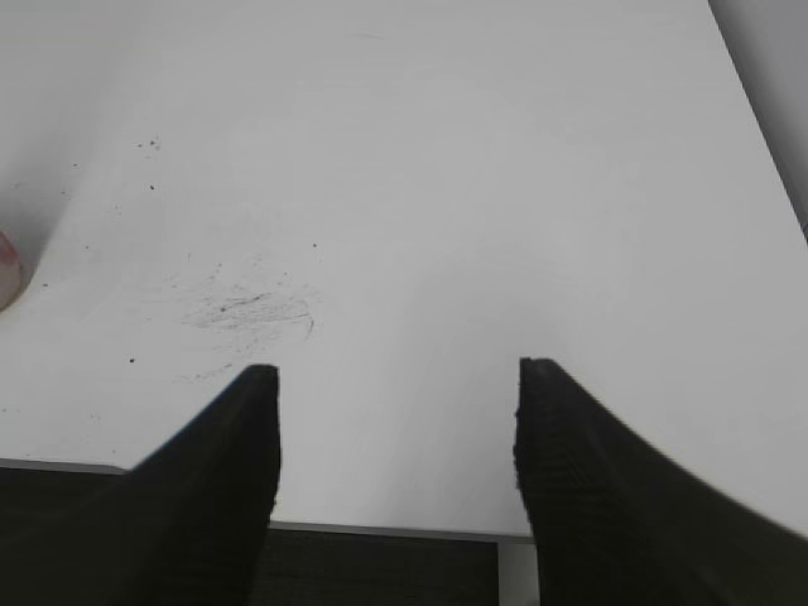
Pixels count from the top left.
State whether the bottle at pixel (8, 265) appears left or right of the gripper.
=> left
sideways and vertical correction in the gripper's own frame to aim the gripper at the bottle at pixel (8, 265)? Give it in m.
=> 0.245 to the left, 0.083 down
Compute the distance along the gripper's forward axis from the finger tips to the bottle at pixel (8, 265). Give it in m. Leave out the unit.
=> 0.273
